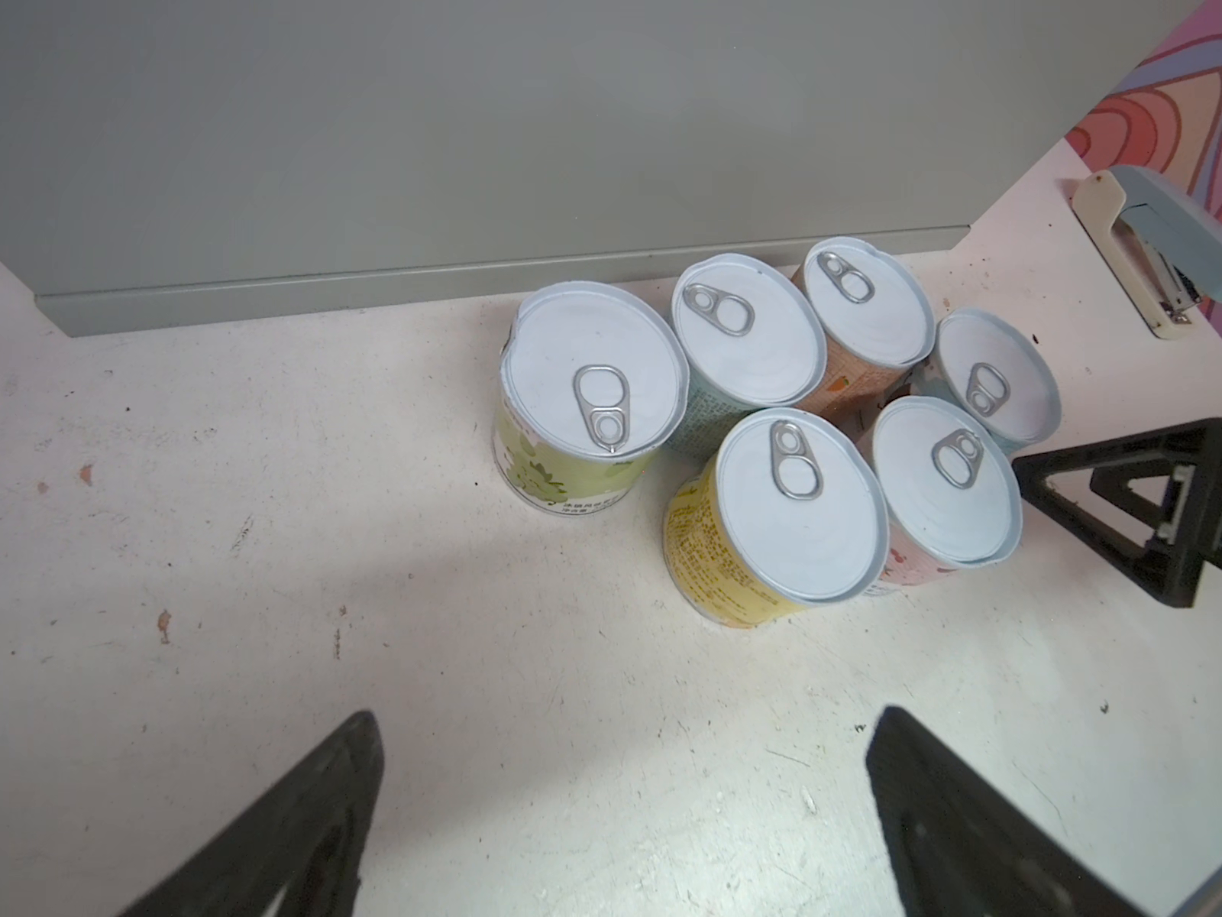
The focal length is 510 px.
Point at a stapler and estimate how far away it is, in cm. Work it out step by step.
Pixel: (1178, 259)
Opposite edges: (1117, 166), (1203, 297)
Span in pixels = sqrt((1203 - 1117)^2 + (297 - 166)^2) = 157 px
Physical span ≈ 12.8 cm
Distance from the camera = focal length * physical span / span in pixels = 510 * 12.8 / 157 = 41.6 cm
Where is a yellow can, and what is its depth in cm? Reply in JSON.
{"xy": [775, 542], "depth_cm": 18.9}
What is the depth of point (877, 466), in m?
0.216
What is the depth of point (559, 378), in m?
0.192
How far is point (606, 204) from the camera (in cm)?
24.5
